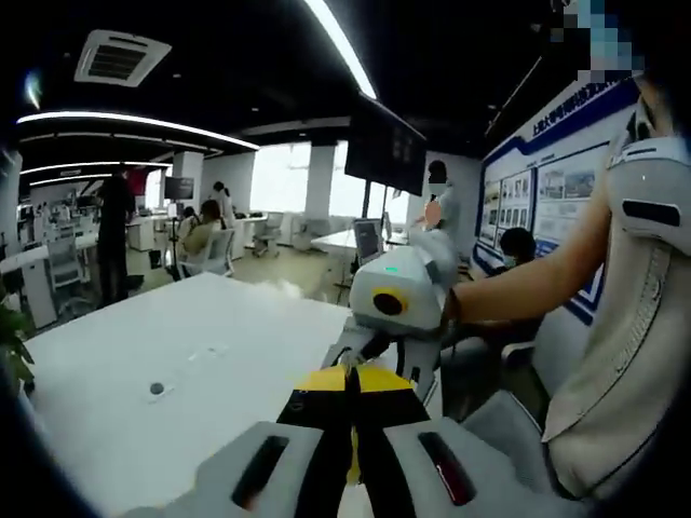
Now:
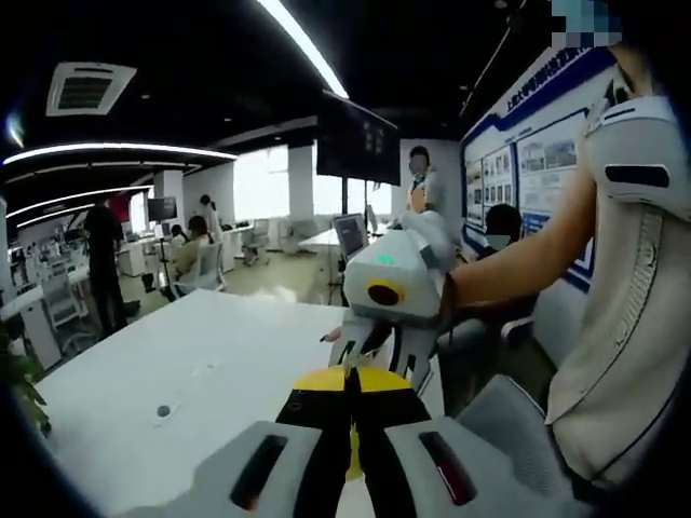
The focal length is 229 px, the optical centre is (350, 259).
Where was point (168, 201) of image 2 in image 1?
[186, 181]
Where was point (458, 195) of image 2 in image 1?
[473, 214]
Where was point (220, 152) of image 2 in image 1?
[243, 141]
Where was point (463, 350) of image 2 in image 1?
[464, 366]
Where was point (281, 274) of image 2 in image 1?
[289, 269]
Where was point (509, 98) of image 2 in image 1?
[535, 123]
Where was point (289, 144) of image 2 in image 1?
[313, 141]
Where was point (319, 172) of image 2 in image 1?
[346, 172]
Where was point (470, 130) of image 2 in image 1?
[493, 150]
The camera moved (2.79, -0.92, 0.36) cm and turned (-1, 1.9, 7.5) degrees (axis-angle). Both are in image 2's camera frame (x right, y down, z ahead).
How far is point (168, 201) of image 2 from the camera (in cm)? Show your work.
Same point in image 1: (186, 181)
Lens distortion: too large to triangulate
Depth by eye ≈ 267.2 cm
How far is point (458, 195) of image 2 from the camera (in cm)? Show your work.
Same point in image 1: (473, 214)
Lens distortion: too large to triangulate
Depth by eye ≈ 406.1 cm
